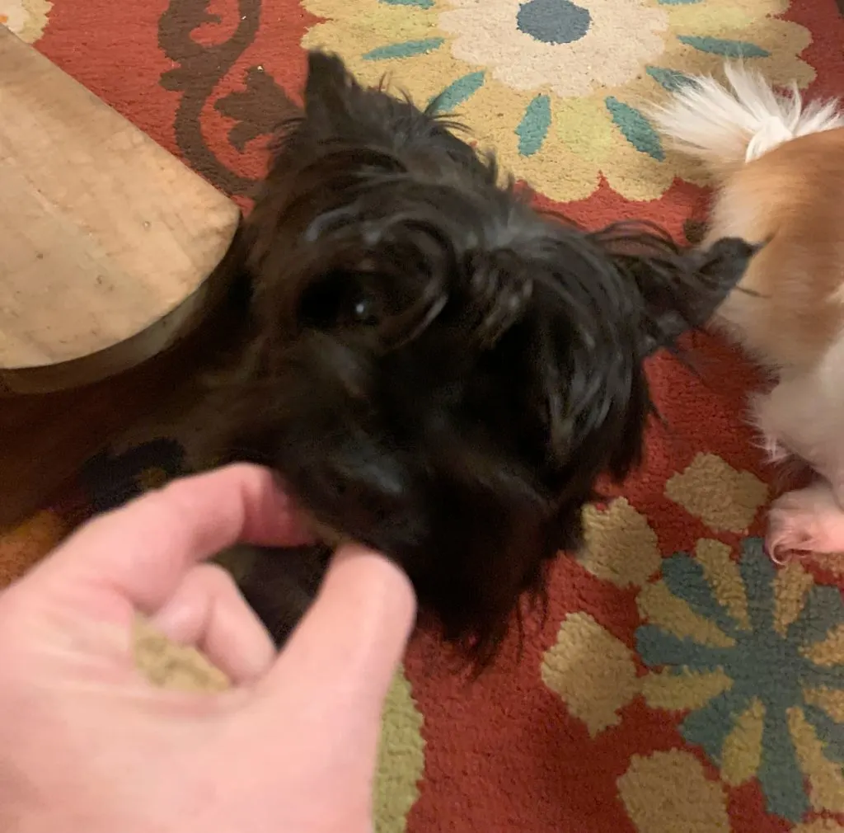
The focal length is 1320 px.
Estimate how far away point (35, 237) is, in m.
0.526
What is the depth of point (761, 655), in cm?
63.9
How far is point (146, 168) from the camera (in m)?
0.557
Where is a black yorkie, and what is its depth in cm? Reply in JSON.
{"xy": [442, 360], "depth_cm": 43.2}
